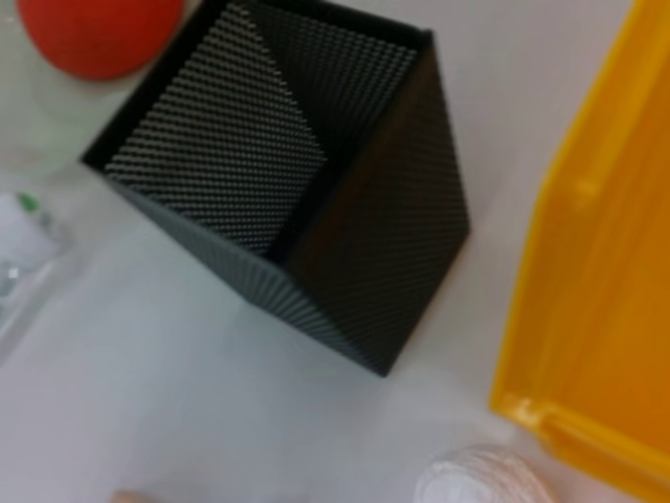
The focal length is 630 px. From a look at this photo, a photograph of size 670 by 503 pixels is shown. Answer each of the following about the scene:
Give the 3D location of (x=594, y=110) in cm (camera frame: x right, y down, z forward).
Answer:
(4.9, -2.8, 12.6)

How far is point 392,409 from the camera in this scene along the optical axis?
0.762ft

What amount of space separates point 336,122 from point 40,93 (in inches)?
8.06

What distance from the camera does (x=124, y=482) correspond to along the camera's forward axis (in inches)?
9.84

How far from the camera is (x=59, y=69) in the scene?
33.8 cm

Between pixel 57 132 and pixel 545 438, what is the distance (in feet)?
0.928

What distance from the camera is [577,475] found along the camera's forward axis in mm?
207

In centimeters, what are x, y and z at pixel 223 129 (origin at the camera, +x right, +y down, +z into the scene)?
(-4.0, -4.1, 21.2)

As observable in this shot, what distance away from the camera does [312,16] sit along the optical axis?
0.181 m

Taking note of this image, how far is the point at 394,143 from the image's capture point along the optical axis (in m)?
0.162

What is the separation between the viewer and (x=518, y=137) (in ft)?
0.862

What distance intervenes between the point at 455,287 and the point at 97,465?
15.9 cm

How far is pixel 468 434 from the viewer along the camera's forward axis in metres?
0.222

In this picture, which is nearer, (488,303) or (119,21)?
(488,303)

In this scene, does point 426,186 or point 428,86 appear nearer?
point 428,86

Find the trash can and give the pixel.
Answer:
[602, 315]

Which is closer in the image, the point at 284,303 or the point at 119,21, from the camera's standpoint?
the point at 284,303

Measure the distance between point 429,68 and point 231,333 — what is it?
5.72 inches
